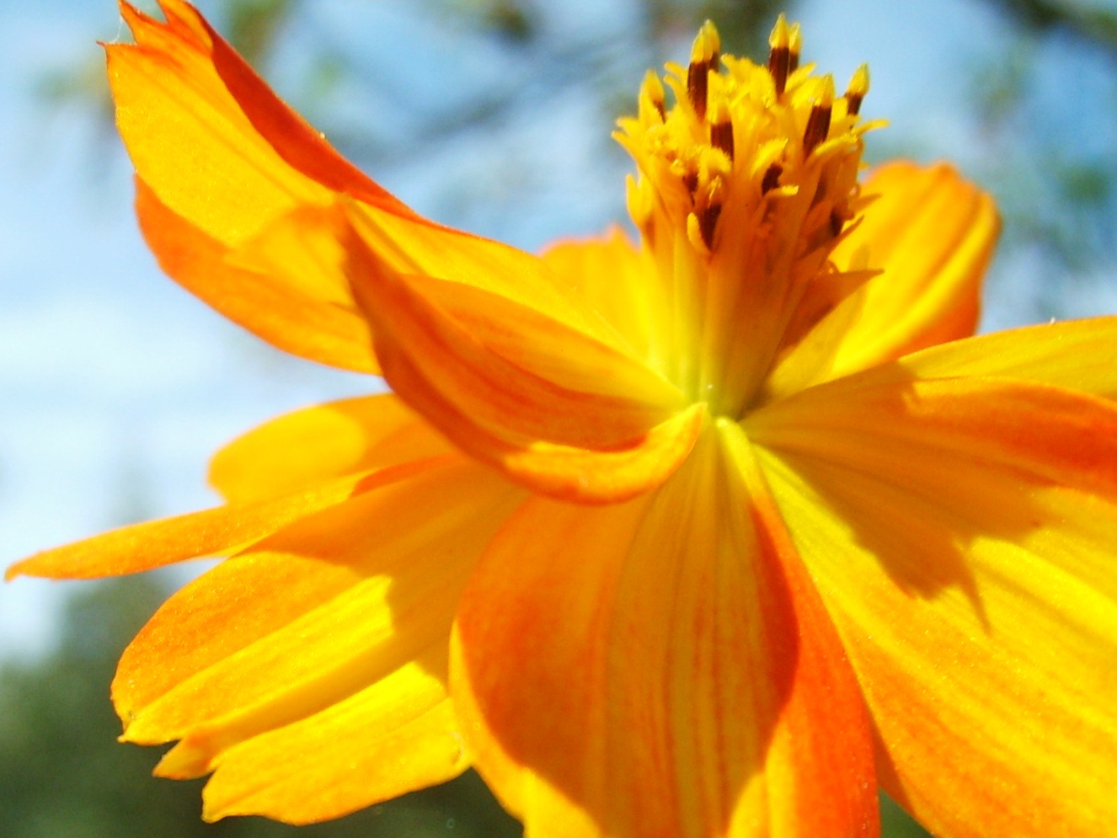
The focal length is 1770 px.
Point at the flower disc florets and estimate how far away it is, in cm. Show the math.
Pixel: (743, 210)
Edge pixels: (724, 413), (781, 18)
Size in pixels = sqrt((781 - 724)^2 + (413 - 18)^2) = 399 px
Actual size ≈ 1.6 cm
Depth = focal length * actual size / size in pixels = 1770 * 1.6 / 399 = 7.1 cm
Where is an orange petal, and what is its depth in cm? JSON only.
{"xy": [1035, 625], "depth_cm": 5.7}
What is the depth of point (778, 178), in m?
0.071
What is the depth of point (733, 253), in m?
0.068
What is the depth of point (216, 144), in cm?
6.3
